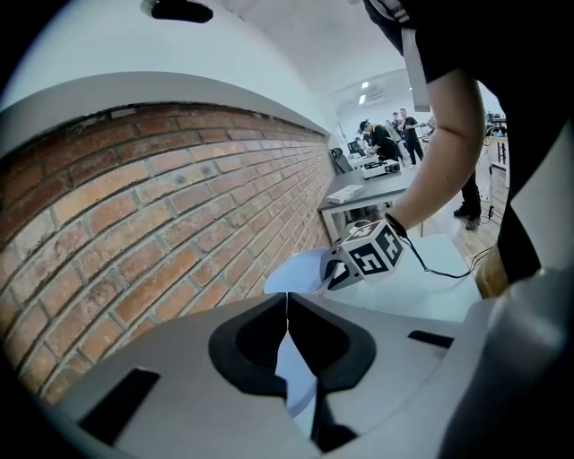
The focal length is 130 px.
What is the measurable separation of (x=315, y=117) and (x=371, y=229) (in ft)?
5.34

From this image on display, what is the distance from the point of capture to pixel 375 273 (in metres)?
0.19

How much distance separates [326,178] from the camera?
1.64 meters

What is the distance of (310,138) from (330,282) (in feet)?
5.50

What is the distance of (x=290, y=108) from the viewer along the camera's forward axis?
0.70m

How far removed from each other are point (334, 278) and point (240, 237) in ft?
1.04

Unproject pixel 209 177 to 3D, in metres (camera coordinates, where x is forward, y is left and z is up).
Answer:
(0.380, 0.244, 0.154)

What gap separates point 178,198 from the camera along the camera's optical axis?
0.964 feet

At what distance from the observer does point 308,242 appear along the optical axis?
867mm

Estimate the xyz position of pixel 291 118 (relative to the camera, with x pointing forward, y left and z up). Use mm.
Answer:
(868, -29, 811)

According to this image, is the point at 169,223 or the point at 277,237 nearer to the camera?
the point at 169,223

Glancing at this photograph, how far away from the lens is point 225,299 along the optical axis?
0.34m

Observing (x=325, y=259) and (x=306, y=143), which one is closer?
(x=325, y=259)

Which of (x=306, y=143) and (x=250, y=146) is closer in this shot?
(x=250, y=146)

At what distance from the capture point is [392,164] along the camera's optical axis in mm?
1020

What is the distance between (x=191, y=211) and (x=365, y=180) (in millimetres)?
1435

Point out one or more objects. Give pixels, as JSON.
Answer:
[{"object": "held plate", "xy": [300, 268]}]

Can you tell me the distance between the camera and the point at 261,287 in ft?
1.54
